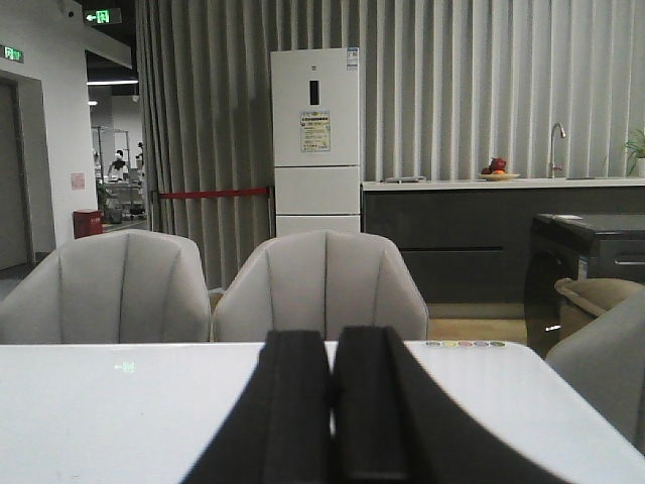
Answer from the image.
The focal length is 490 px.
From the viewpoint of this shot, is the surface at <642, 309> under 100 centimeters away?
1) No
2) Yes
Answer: 2
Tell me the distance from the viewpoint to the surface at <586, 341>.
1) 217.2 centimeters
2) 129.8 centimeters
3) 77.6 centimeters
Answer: 3
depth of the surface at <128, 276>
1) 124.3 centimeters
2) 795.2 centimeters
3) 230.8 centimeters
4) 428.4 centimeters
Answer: 1
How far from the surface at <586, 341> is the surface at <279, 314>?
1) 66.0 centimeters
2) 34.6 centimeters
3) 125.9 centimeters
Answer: 1
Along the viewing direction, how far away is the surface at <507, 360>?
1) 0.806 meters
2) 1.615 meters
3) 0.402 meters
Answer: 1
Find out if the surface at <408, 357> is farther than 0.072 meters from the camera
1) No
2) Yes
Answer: 2
